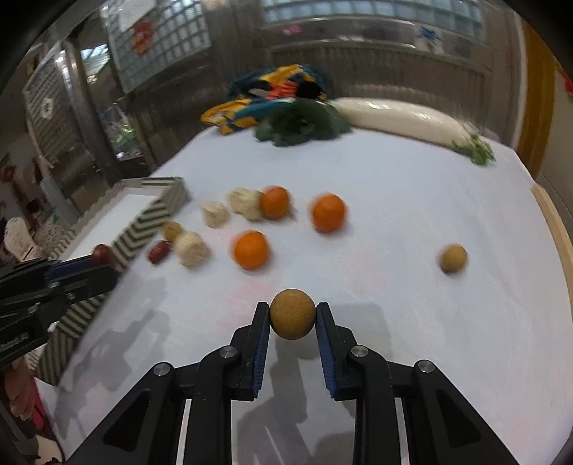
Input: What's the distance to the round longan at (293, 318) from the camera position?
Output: 10.7 cm
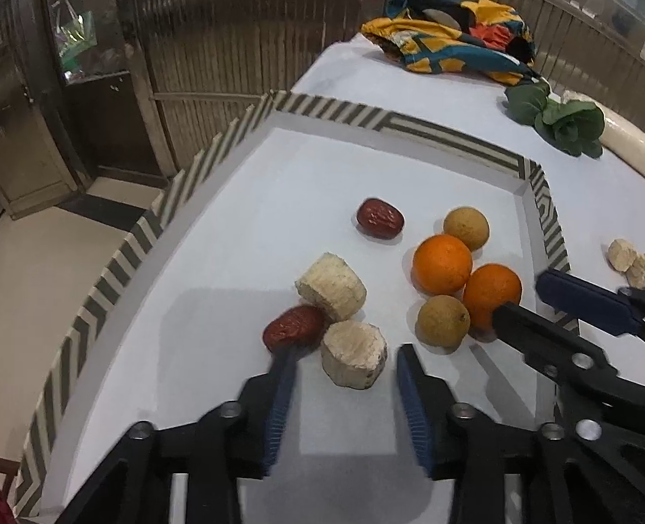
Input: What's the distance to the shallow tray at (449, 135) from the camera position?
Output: 20.5 cm
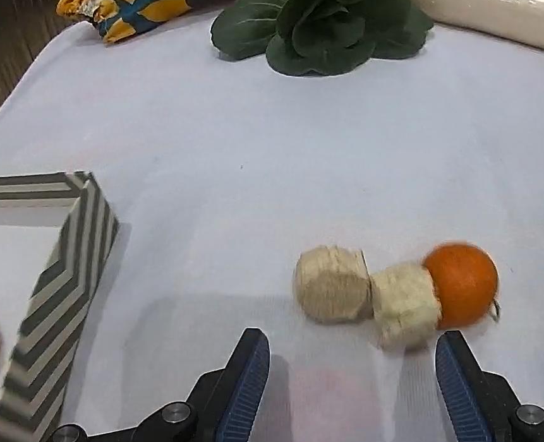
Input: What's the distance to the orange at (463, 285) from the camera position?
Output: 11.5 cm
